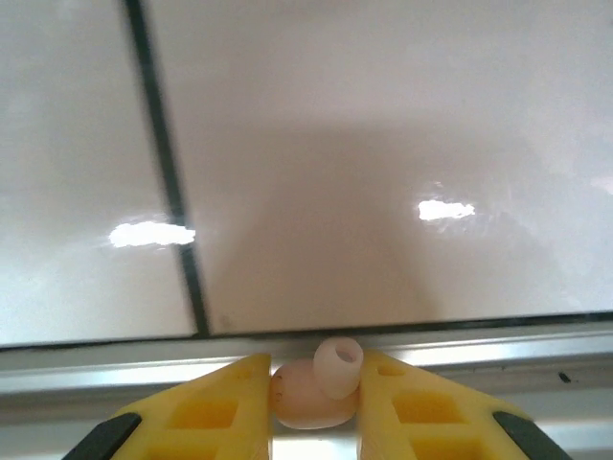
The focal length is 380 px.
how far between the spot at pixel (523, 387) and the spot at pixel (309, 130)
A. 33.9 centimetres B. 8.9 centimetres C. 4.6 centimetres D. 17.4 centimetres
B. 8.9 centimetres
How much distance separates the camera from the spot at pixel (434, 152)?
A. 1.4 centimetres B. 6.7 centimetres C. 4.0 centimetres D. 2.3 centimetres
B. 6.7 centimetres
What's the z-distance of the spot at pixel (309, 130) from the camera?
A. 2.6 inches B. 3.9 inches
A. 2.6 inches
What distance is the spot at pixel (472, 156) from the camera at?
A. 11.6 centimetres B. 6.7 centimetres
B. 6.7 centimetres
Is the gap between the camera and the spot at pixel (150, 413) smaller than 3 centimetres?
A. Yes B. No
B. No
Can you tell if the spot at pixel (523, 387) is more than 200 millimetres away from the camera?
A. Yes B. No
B. No
